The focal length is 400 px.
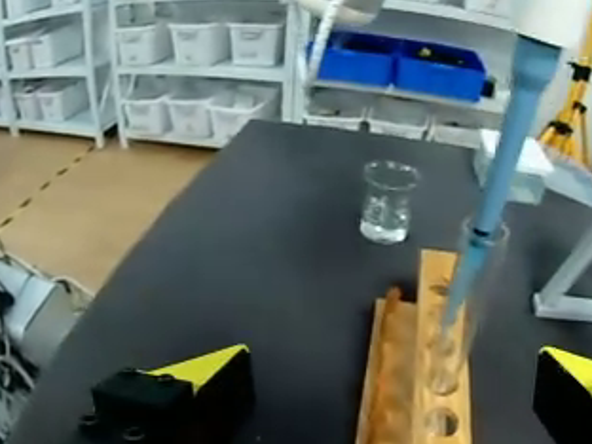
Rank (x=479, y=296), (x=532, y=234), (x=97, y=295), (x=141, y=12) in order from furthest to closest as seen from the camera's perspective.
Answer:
(x=141, y=12), (x=532, y=234), (x=97, y=295), (x=479, y=296)

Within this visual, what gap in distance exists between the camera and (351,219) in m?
0.521

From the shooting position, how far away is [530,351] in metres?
0.328

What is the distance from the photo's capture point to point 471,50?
200.4 cm

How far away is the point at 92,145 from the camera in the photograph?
2.494 m

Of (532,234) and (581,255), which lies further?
(532,234)

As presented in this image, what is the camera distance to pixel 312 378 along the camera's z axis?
1.077ft

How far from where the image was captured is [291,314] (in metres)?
0.390

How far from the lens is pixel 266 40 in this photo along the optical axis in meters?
1.885

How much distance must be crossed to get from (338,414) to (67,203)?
82.90 inches

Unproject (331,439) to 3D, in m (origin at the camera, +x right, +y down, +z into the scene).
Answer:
(0.019, 0.169, 0.280)

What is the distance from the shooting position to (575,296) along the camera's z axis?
1.247 ft

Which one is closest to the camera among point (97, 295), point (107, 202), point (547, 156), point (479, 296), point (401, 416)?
point (479, 296)

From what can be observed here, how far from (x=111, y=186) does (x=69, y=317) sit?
115.1cm

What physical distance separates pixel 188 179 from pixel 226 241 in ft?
5.589

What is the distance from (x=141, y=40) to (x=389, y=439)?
2.283 meters

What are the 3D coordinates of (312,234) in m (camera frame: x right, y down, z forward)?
(0.020, 0.015, 0.496)

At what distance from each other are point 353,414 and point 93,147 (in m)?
2.700

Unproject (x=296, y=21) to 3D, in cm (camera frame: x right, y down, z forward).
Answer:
(-3.6, -93.8, 173.8)

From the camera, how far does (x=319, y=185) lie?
0.592m

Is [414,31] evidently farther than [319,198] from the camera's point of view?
Yes

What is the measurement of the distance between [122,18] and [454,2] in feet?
6.721

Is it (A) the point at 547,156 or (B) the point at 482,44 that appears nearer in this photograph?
(A) the point at 547,156
